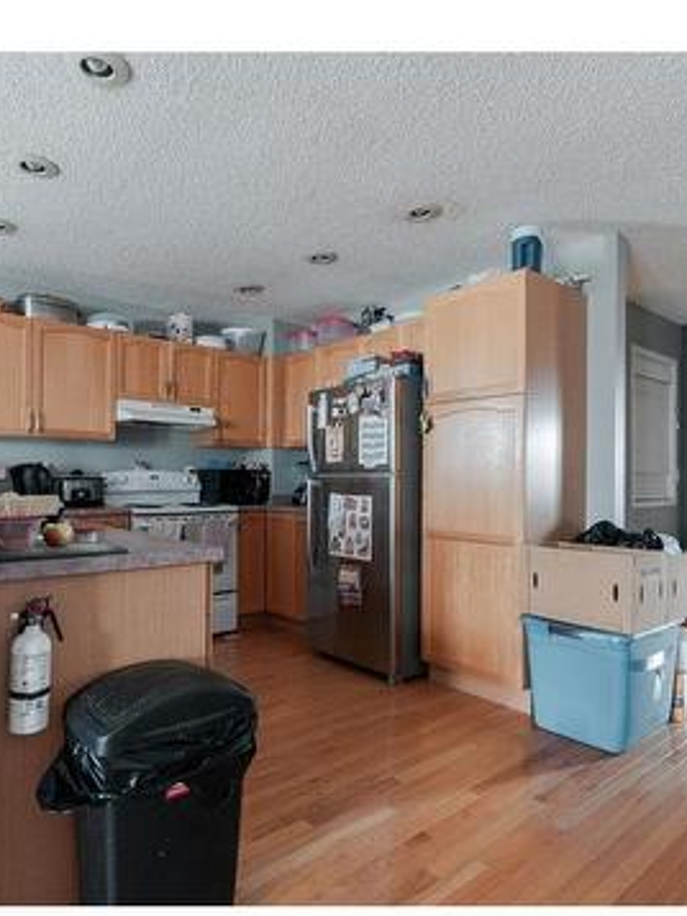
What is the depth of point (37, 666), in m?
1.223
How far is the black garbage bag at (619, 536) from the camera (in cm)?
265.8
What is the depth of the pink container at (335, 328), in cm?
439.8
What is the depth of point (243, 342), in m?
4.617
